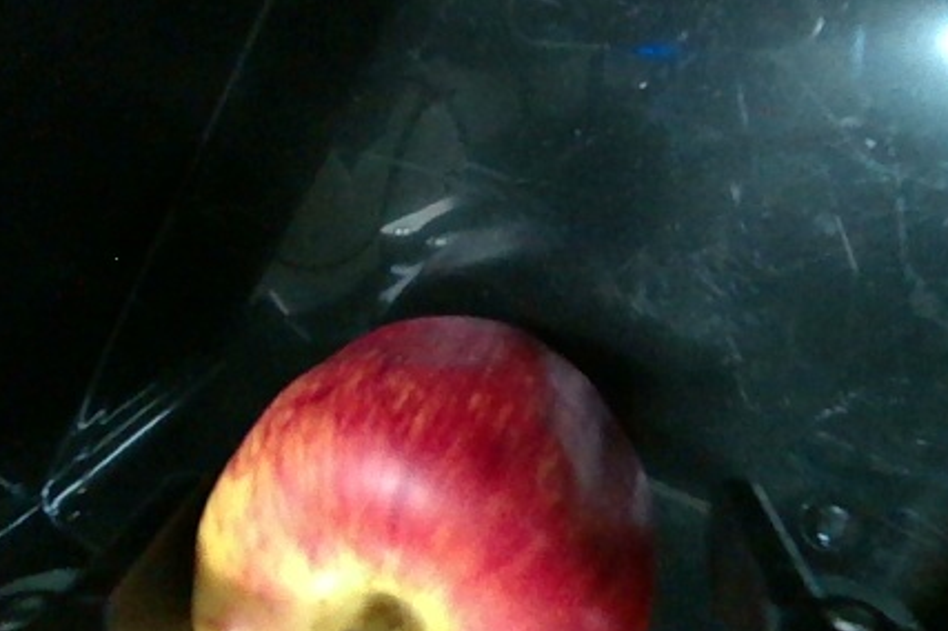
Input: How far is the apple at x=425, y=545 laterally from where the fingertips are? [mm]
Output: Looks like 2 mm left.
